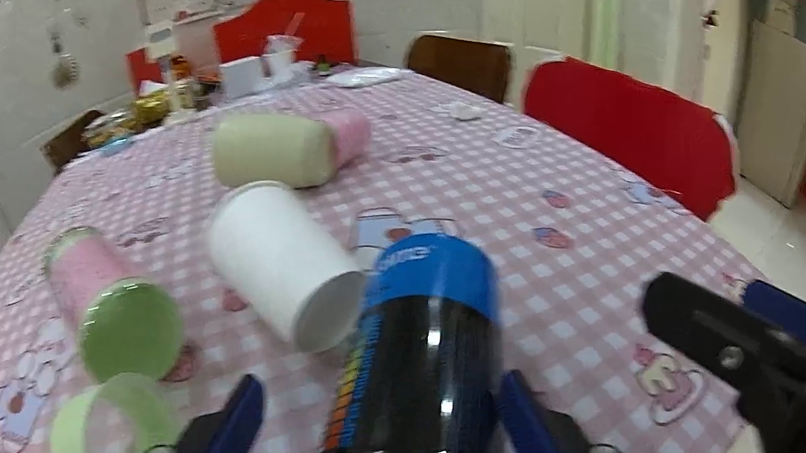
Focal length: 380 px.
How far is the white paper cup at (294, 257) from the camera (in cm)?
20.4
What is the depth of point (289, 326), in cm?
17.7
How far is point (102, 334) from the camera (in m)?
0.155
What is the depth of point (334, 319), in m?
0.195
